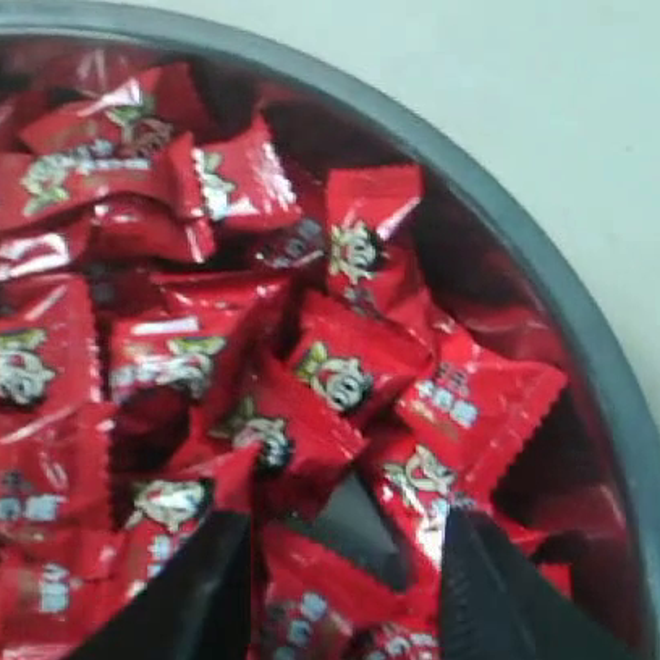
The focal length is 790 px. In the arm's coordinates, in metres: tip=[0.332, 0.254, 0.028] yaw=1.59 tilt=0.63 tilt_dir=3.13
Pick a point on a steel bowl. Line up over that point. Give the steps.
Steel bowl: at (566, 300)
Where the gripper would land: (342, 566)
Offset right in the picture ~ 0.040 m
Offset up in the picture ~ 0.048 m
Picture right, in the arm's axes = (cos(yaw), sin(yaw)) = (cos(1.59), sin(1.59)) = (-0.019, 1.000)
Picture up, in the arm's axes = (-sin(yaw), cos(yaw)) = (-1.000, -0.019)
Move = offset right * picture right + offset up * picture up = 0.040 * (-0.019, 1.000) + 0.048 * (-1.000, -0.019) = (-0.049, 0.039) m
Target = tip + move = (0.332, 0.254) + (-0.049, 0.039) = (0.283, 0.293) m
Distance to move = sqrt((-0.049)**2 + 0.039**2) = 0.063 m
Already lined up (within 0.02 m)? 0.063 >= 0.02, so no
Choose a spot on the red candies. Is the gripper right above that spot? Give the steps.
Red candies: at (29, 364)
Where the gripper would land: (342, 566)
Offset right in the picture ~ -0.057 m
Offset up in the picture ~ 0.035 m
Picture right, in the arm's axes = (cos(yaw), sin(yaw)) = (cos(1.59), sin(1.59)) = (-0.019, 1.000)
Picture up, in the arm's axes = (-sin(yaw), cos(yaw)) = (-1.000, -0.019)
Move = offset right * picture right + offset up * picture up = -0.057 * (-0.019, 1.000) + 0.035 * (-1.000, -0.019) = (-0.034, -0.058) m
Target = tip + move = (0.332, 0.254) + (-0.034, -0.058) = (0.298, 0.196) m
Distance to move = sqrt((-0.034)**2 + (-0.058)**2) = 0.067 m
Lined up (within 0.02 m)? 0.067 >= 0.02, so no
